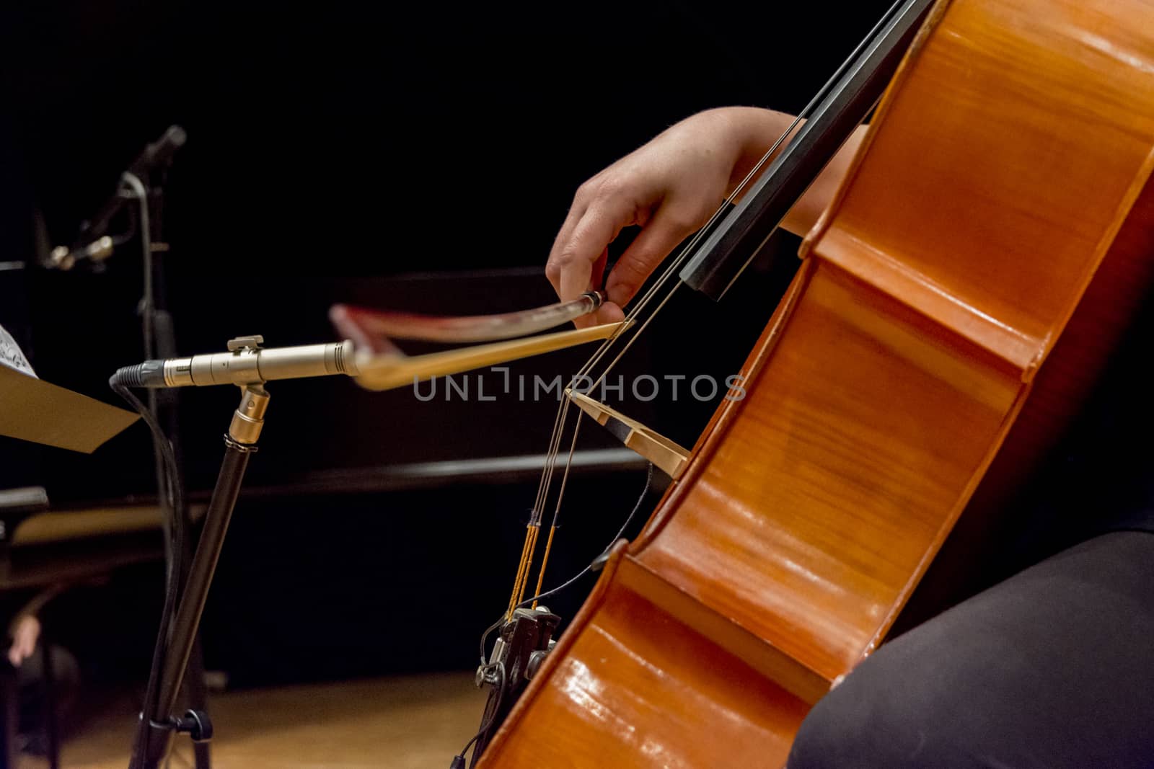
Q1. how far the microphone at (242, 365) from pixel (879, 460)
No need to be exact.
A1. 41 centimeters.

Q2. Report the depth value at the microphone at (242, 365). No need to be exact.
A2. 87 centimeters.

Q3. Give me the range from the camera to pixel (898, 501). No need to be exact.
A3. 91 centimeters.

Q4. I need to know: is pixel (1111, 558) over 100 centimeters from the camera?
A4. No.

